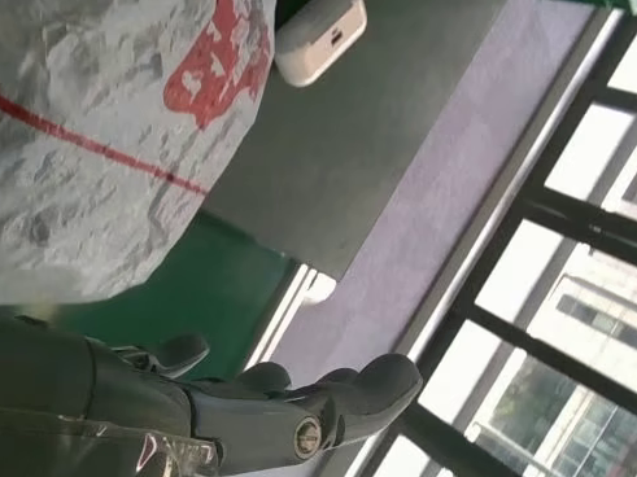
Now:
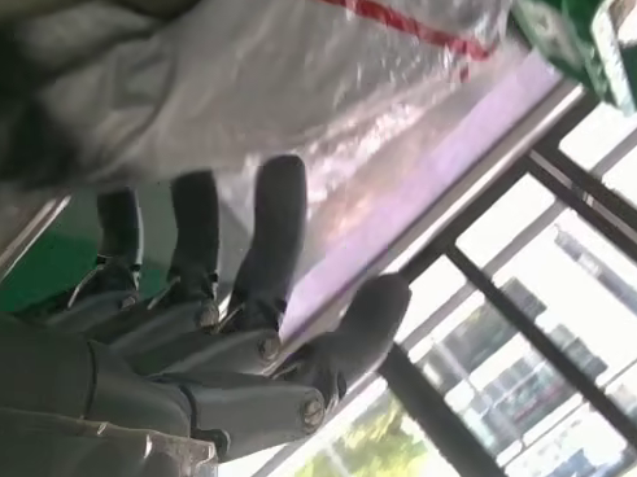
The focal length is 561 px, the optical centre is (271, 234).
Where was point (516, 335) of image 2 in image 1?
[570, 384]
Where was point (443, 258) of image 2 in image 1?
[467, 323]
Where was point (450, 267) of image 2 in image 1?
[478, 330]
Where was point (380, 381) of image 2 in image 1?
[444, 472]
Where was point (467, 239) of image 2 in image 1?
[487, 298]
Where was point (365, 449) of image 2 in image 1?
out of view
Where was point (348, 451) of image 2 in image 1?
out of view
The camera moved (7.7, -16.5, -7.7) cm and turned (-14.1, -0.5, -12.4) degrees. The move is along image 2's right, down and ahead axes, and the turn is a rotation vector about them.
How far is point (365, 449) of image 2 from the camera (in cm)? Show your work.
Match in image 1: out of view, so can't triangulate
Depth by eye ≈ 314.0 cm
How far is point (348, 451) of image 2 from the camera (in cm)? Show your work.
Match in image 1: out of view, so can't triangulate
Depth by eye ≈ 319.1 cm
